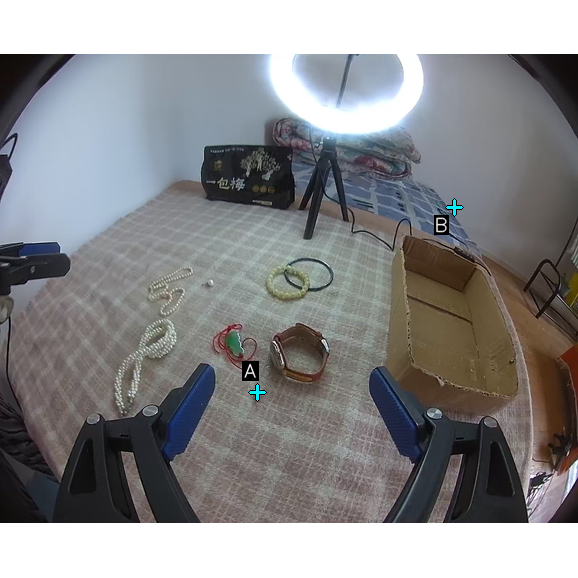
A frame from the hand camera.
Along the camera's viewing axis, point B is 1206 mm out.
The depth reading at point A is 196 mm.
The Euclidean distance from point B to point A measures 1799 mm.
